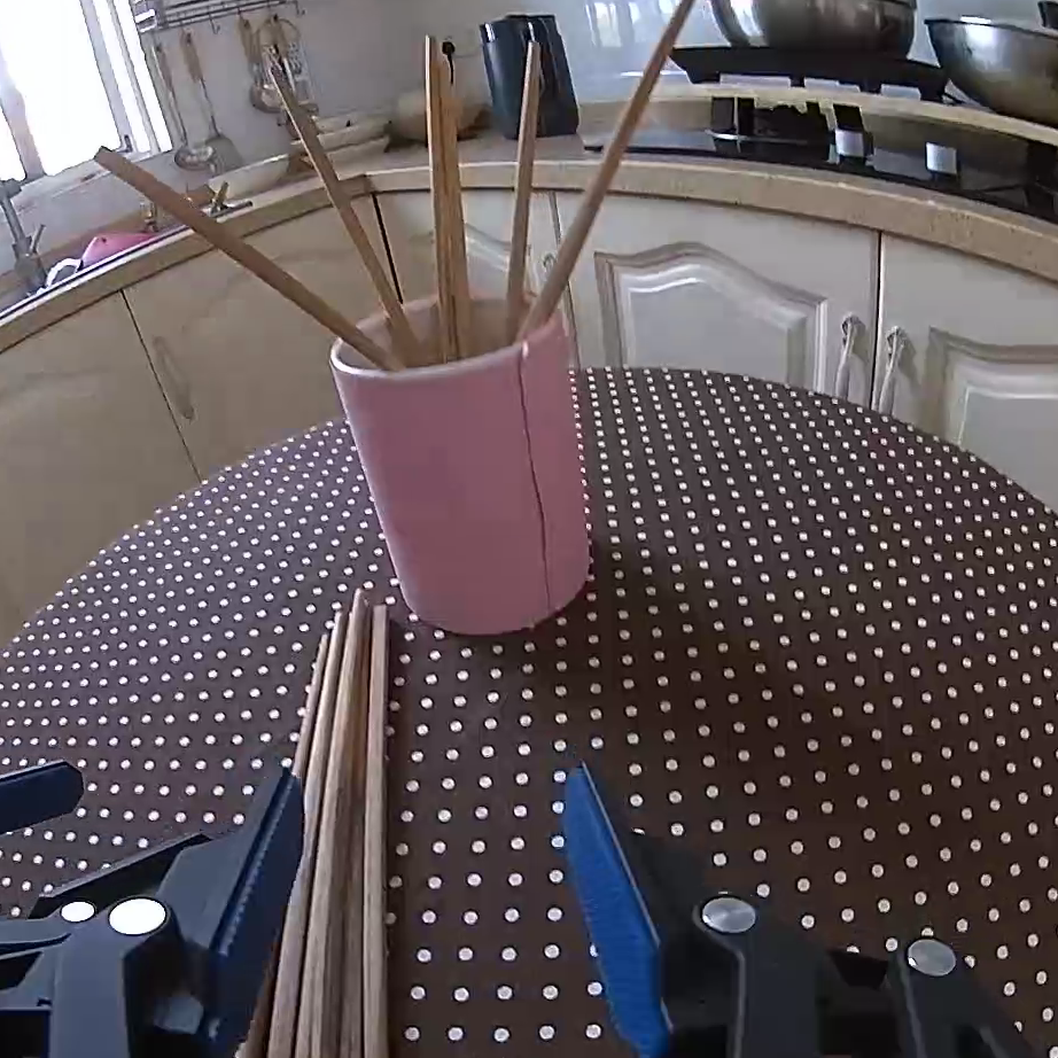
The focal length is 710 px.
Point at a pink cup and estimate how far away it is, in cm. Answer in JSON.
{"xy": [471, 452], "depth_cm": 22.2}
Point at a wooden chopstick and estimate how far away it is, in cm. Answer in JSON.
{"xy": [541, 312], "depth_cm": 22.0}
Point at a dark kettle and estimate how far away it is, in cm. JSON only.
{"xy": [508, 38], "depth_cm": 87.6}
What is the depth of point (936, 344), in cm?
46.2
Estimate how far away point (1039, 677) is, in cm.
18.9
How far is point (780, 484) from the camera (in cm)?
30.4
